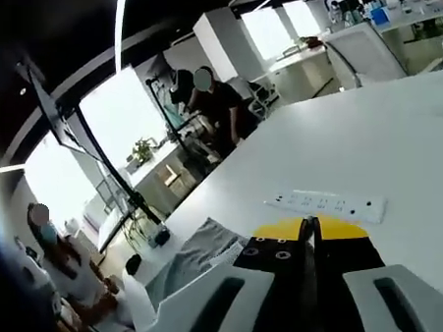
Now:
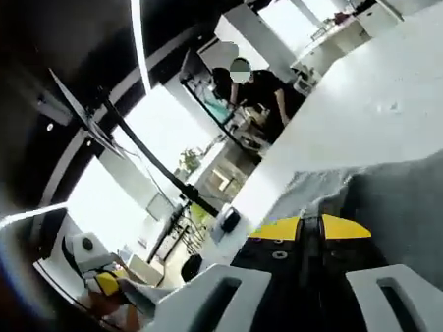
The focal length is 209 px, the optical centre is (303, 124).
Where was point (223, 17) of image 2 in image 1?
[204, 15]
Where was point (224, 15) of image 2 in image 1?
[206, 14]
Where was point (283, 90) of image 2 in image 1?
[237, 109]
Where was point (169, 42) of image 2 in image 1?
[147, 29]
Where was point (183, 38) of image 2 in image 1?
[161, 27]
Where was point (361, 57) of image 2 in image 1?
[295, 118]
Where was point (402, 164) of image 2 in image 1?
hidden
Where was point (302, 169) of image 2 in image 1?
[213, 217]
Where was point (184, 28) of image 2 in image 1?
[164, 18]
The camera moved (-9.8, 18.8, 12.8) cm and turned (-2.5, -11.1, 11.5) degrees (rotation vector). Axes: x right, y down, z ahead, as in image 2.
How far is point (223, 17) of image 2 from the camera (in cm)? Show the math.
Match in image 1: (204, 15)
Lens distortion: too large to triangulate
Depth ~ 387.5 cm
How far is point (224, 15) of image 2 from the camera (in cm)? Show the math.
Match in image 1: (206, 14)
Lens distortion: too large to triangulate
Depth ~ 384.5 cm
